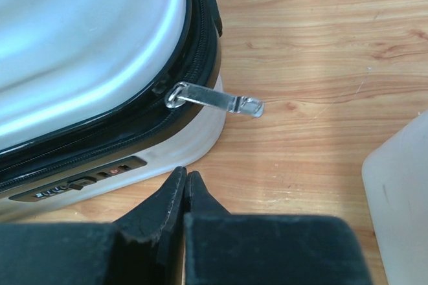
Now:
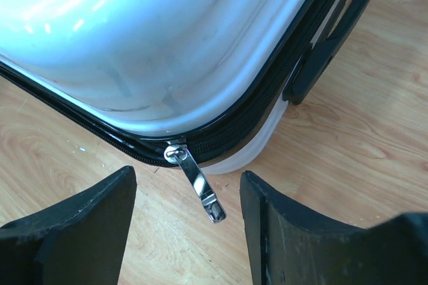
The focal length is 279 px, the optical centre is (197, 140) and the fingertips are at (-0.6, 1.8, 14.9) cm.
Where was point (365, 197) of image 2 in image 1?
[260, 154]
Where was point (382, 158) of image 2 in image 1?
[257, 116]
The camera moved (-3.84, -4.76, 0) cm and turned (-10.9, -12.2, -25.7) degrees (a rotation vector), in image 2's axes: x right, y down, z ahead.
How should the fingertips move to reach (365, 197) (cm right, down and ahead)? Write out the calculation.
In image 1: (260, 154)
Lens distortion: small
Without the rotation = (260, 154) rotated by (10.9, 12.2, 25.7) degrees = (323, 143)
Disparity in y = 143 - 197 = -54 px
Pixels from centre = 143 - 140 = 3 px
Depth = (focal length * move down - pixels from centre * move ahead) / disparity = (279 * (-4.76) - 3 * 0) / (-54) = (-1328.04 - 0) / (-54) = -1328.04 / (-54) = 24.6 cm
Right of the camera ~ 15.0 cm
Down from the camera ~ 5.1 cm
From the fingertips = (right, down, depth) - fingertips = (15.0, 5.1, 24.6) - (-0.6, 1.8, 14.9) = (15.6, 3.3, 9.7) cm
Between the fingers? no
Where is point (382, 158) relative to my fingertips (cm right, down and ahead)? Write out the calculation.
In image 1: (257, 116)
Lens distortion: small
Without the rotation = (257, 116) rotated by (10.9, 12.2, 25.7) degrees = (341, 105)
Disparity in y = 105 - 158 = -53 px
Pixels from centre = 105 - 140 = -35 px
Depth = (focal length * move down - pixels from centre * move ahead) / disparity = (279 * (-4.76) - (-35) * 0) / (-53) = (-1328.04 - 0) / (-53) = -1328.04 / (-53) = 25.1 cm
Right of the camera ~ 16.9 cm
Down from the camera ~ 1.6 cm
From the fingertips = (right, down, depth) - fingertips = (16.9, 1.6, 25.1) - (-0.6, 1.8, 14.9) = (17.5, -0.2, 10.2) cm
Between the fingers? no
